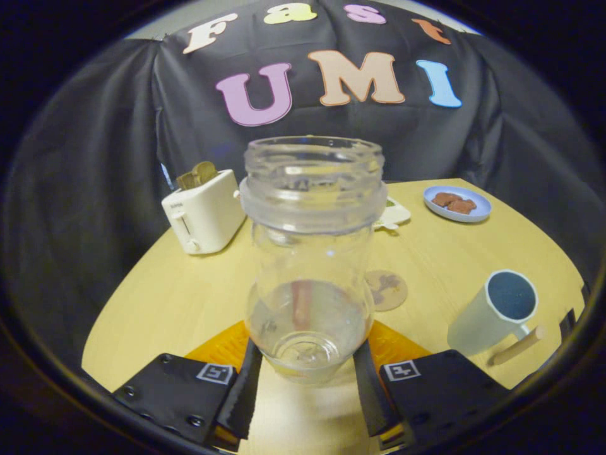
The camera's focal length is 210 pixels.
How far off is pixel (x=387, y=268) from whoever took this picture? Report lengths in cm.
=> 32.3
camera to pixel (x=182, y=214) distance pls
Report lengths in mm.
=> 364
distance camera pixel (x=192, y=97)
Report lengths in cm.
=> 58.9
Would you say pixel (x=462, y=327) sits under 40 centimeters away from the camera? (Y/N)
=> Y
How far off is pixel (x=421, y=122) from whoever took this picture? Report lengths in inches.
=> 25.0
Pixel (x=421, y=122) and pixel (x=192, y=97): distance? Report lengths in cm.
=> 94.0
